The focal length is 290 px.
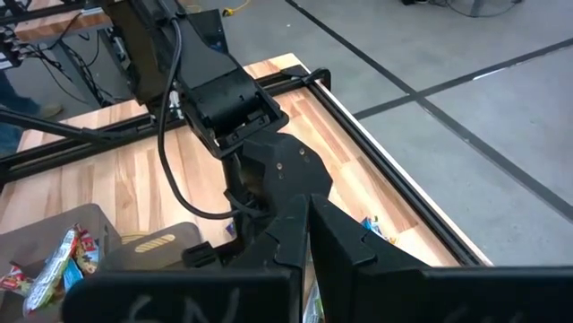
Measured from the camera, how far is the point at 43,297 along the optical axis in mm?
401

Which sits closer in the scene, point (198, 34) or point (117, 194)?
point (198, 34)

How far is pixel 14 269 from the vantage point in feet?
1.526

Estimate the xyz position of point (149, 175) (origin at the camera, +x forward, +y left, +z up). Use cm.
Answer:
(60.7, 28.0, -3.3)

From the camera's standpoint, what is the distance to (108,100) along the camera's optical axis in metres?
1.687

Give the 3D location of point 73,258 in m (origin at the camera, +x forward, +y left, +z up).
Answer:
(0.454, 0.331, -0.156)

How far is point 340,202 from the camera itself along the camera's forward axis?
20.48 inches

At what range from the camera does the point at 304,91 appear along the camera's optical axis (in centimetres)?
75.5

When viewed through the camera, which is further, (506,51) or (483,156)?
(506,51)

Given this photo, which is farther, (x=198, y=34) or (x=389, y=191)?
(x=389, y=191)

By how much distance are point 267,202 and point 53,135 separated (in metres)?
0.737

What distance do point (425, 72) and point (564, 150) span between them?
1.009m

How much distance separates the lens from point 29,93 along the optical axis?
172.9cm

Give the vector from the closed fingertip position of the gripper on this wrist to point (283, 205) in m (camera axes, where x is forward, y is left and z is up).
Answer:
(0.128, 0.011, -0.019)

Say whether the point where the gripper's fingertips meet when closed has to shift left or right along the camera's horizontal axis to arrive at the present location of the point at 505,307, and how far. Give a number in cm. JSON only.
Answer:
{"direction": "right", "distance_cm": 1.7}

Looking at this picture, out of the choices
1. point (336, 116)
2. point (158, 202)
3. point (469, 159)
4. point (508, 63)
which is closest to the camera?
point (158, 202)

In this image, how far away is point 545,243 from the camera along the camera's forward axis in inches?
50.29

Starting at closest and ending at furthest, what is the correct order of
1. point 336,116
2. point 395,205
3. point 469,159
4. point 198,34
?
point 198,34 < point 395,205 < point 336,116 < point 469,159

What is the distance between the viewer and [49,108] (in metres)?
1.801

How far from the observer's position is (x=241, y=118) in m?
0.282

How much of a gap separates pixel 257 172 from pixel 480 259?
37.3 cm

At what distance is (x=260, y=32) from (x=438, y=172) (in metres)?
2.258

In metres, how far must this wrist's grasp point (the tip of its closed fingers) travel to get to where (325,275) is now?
0.030

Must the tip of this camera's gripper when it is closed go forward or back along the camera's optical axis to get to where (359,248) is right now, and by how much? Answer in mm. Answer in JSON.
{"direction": "back", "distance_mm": 43}

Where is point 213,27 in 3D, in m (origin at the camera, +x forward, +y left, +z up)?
(1.923, 0.469, 0.873)

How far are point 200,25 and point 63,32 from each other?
848 mm

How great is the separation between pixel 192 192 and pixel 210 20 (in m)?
1.799
